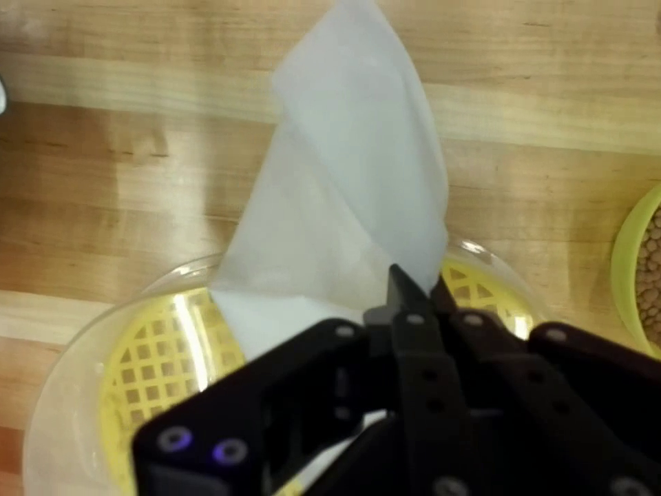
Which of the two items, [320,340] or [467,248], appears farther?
[467,248]

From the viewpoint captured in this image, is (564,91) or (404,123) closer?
(404,123)

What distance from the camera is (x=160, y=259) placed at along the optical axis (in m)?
0.27

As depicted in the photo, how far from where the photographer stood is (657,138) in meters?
0.24

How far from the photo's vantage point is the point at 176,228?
27.0 centimetres

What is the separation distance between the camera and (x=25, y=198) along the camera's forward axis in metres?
0.28

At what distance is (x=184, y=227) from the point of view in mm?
270

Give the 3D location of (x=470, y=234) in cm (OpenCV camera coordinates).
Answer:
(7.1, -0.7, 25.6)

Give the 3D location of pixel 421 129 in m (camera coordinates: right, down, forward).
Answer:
(0.030, -0.039, 0.167)

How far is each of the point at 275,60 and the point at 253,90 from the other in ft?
0.06

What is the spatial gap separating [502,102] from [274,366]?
199 mm

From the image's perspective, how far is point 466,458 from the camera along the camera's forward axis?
0.235 ft

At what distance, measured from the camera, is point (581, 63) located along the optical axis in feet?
0.80

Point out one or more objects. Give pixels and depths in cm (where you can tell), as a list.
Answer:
- yellow container [155, 366]: 25.9 cm
- white napkin [327, 227]

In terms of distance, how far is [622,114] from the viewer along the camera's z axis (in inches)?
9.62

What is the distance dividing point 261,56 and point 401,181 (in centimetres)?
13.5

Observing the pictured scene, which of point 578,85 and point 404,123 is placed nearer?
point 404,123

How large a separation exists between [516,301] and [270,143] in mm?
146
